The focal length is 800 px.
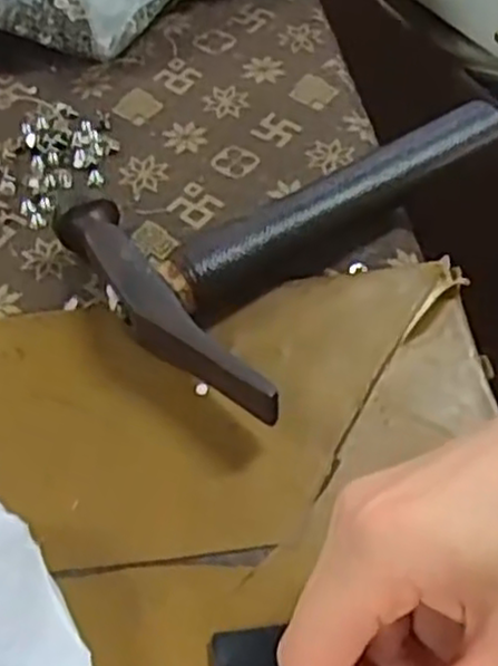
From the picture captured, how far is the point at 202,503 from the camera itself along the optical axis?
29.6cm

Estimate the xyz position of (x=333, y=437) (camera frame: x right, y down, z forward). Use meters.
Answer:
(0.033, 0.040, 0.309)

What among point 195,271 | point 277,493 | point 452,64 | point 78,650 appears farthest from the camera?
point 452,64

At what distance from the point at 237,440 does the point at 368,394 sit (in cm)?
5.5

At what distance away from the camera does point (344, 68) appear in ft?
1.434

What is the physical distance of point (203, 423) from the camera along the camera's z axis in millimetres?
314

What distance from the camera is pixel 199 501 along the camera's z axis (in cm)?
29.7

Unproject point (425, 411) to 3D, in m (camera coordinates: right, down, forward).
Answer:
(0.069, 0.030, 0.316)

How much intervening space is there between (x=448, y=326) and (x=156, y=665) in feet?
0.575

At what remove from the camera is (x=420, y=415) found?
0.314 meters

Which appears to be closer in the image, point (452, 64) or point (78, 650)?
point (78, 650)

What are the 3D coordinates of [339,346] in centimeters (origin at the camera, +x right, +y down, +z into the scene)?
(3.7, 0.5, 33.2)

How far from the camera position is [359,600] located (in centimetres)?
21.2

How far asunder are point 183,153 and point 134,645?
0.778 feet

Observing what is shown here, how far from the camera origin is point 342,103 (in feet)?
1.386

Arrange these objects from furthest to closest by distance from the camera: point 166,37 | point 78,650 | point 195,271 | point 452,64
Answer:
point 452,64, point 166,37, point 195,271, point 78,650

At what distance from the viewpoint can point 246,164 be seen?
400mm

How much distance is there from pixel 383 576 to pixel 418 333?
0.473 feet

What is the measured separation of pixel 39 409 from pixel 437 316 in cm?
16.8

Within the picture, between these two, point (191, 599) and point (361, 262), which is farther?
point (361, 262)

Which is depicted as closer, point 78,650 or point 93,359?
point 78,650

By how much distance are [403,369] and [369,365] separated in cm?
1.4

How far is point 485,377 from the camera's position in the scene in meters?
0.325
